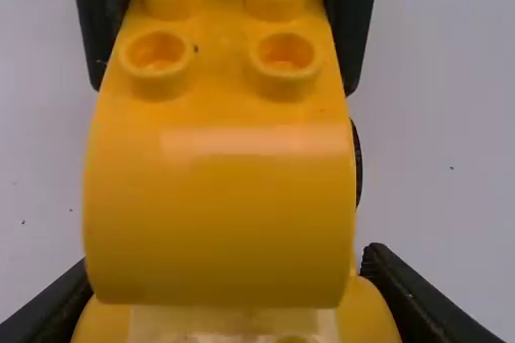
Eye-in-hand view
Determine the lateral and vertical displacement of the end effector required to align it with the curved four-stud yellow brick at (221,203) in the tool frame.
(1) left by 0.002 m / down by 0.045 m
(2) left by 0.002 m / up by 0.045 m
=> 2
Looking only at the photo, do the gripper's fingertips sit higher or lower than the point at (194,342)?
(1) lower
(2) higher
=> 2
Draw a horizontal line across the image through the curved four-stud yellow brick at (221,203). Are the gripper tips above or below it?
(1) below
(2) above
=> 1
